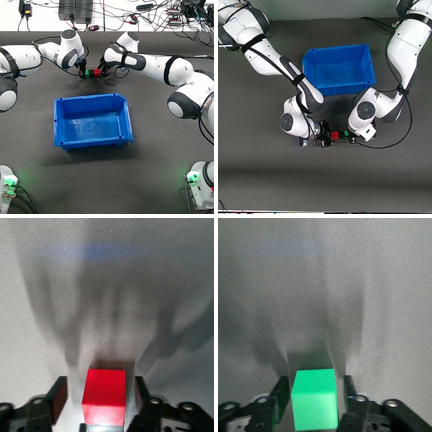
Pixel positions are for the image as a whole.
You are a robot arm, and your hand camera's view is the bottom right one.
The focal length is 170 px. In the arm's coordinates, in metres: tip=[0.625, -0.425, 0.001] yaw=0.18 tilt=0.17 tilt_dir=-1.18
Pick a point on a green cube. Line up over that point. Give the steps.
Green cube: pixel (314, 399)
Where the gripper would land: (316, 392)
Error right in the picture ≈ 0.000 m
Error up in the picture ≈ 0.015 m (measured in the arm's xy plane; from this camera angle, the point appears below the landing spot)
Picture right, in the arm's axes = (cos(yaw), sin(yaw)) = (cos(0.18), sin(0.18)) = (0.984, 0.179)
Picture up, in the arm's axes = (-sin(yaw), cos(yaw)) = (-0.179, 0.984)
Move = error right * picture right + error up * picture up = 0.000 * (0.984, 0.179) + 0.015 * (-0.179, 0.984) = (-0.003, 0.015) m
Goal = tip + move = (0.625, -0.425) + (-0.003, 0.015) = (0.622, -0.410) m
Length of the move = sqrt((-0.003)^2 + 0.015^2) = 0.015 m
Already lined up (within 0.02 m)? 0.015 < 0.02, so yes
